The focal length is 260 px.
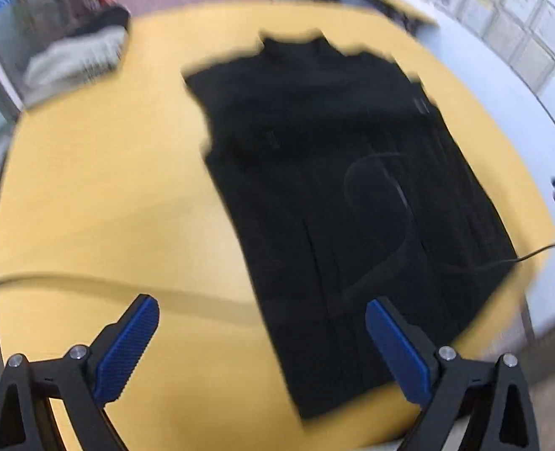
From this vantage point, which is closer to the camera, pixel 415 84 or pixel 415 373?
pixel 415 373

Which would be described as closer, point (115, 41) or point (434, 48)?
point (115, 41)

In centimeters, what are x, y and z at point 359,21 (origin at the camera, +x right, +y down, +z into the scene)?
(31.4, -74.1, 69.6)

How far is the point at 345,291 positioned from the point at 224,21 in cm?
74.8

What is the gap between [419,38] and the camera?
145.0 cm

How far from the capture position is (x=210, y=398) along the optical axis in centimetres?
23.8

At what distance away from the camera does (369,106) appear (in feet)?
1.449

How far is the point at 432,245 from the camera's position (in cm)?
33.7

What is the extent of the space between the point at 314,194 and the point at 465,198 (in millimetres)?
306

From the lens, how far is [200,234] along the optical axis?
31.3 centimetres

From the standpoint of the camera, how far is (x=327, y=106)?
0.422 meters

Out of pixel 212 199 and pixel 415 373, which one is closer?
pixel 415 373

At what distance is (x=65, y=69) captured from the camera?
1.179ft

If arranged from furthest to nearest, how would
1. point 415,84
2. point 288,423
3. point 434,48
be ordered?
point 434,48
point 415,84
point 288,423

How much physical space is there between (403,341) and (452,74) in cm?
104.1

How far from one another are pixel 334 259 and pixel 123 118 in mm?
421

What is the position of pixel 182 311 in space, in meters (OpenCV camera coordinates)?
(-0.109, 0.099, 0.274)

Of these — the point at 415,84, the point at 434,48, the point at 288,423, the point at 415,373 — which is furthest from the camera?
the point at 434,48

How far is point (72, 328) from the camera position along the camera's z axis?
238 mm

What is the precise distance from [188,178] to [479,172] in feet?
1.999

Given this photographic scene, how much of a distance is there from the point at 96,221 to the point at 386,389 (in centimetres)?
44.8

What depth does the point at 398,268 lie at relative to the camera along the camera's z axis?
1.030 ft

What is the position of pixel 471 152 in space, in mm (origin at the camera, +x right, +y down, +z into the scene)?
(476, -173, 482)
